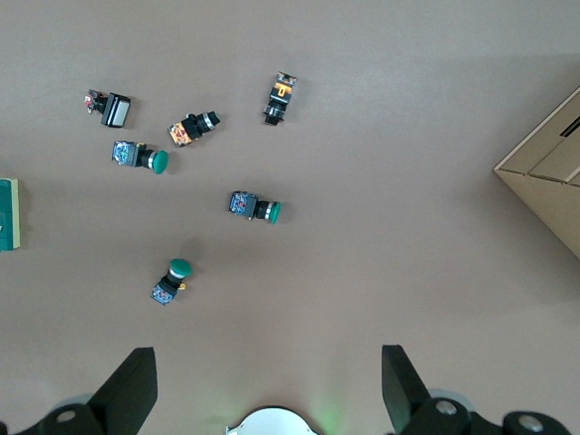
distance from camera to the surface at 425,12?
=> 561 millimeters
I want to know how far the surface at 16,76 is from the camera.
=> 605 millimeters
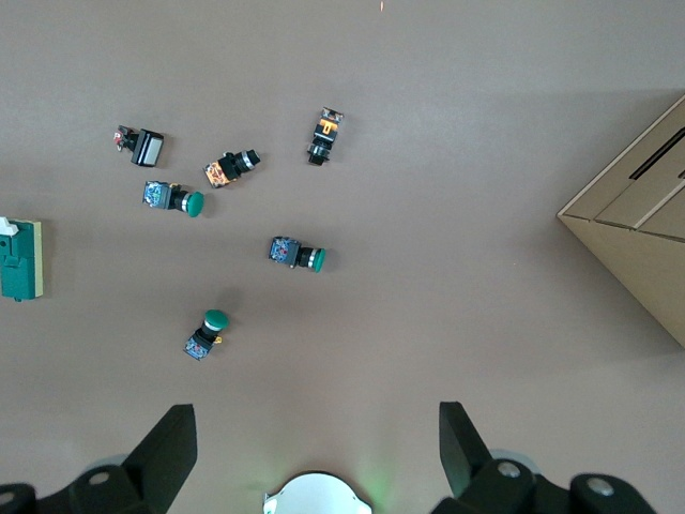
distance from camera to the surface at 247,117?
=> 594 millimeters
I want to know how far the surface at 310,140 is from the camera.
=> 599 millimeters
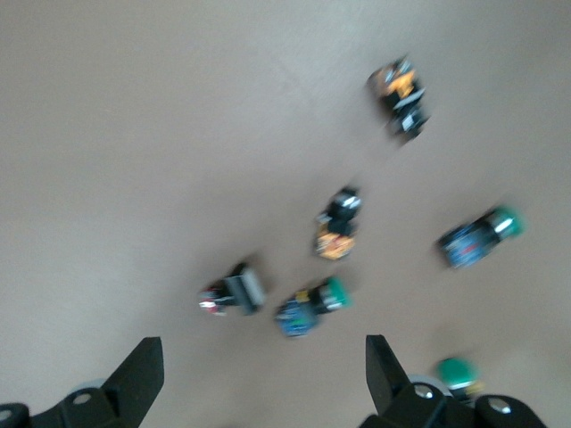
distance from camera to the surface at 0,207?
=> 370 millimeters
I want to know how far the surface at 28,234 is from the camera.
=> 376 millimeters
